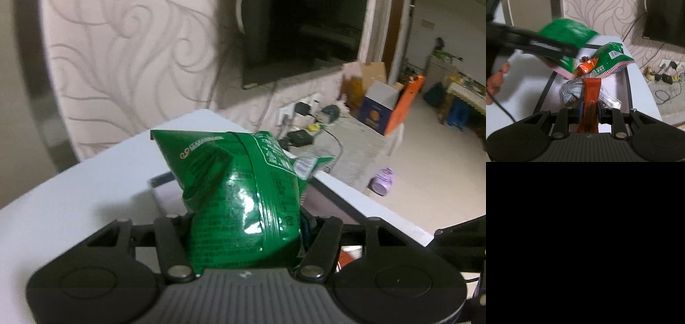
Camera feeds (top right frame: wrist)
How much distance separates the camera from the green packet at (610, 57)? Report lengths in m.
Around 0.222m
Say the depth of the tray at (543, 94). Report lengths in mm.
Around 197mm
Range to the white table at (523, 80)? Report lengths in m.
Around 0.272m
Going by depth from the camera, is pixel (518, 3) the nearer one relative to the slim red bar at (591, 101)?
No
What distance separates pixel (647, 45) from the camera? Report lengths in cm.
Around 60.7cm
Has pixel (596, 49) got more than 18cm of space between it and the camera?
Yes
